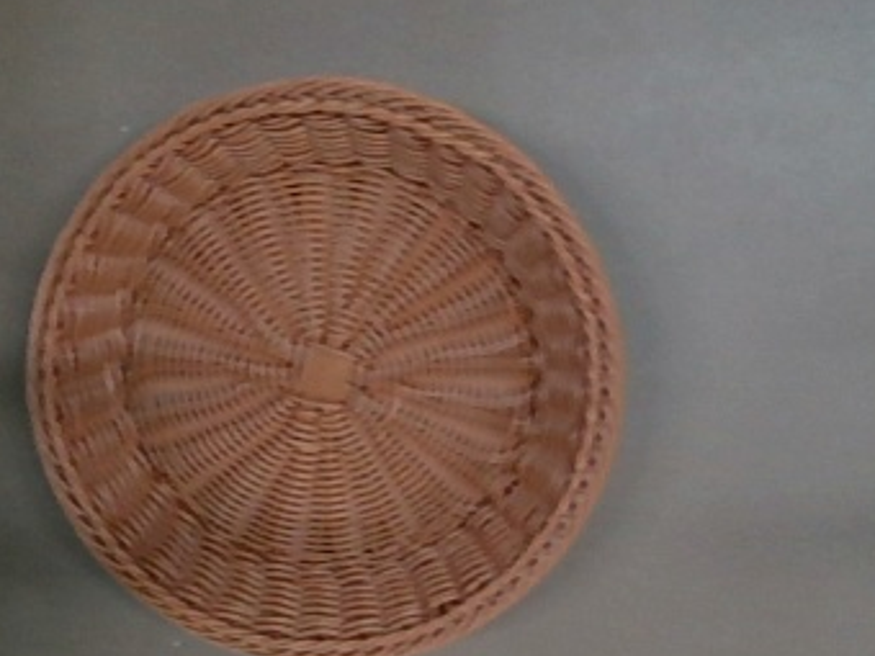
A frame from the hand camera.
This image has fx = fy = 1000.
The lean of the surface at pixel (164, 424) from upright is 87°.
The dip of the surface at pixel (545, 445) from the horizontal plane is 55°.
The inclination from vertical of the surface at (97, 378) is 34°.
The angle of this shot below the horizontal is 83°.
